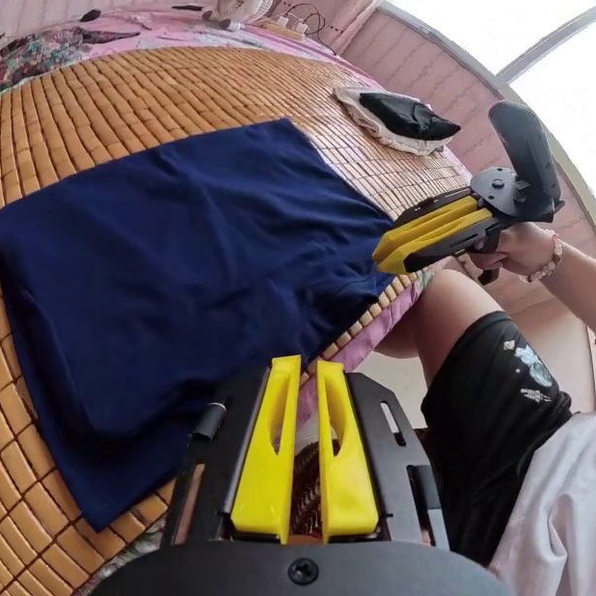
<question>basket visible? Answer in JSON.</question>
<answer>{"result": false}</answer>
